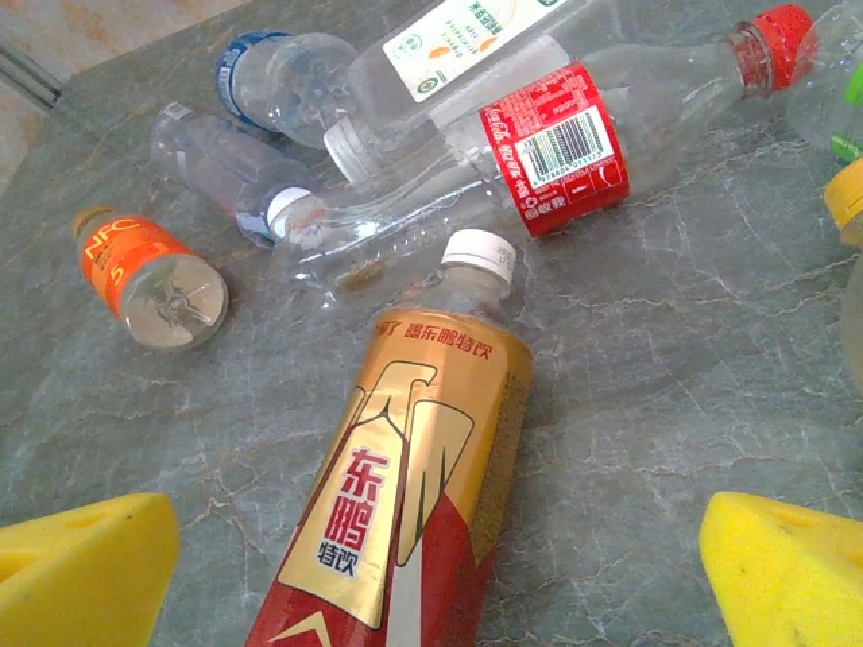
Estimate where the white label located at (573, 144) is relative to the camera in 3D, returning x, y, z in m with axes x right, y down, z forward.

(0.053, -0.068, 0.204)

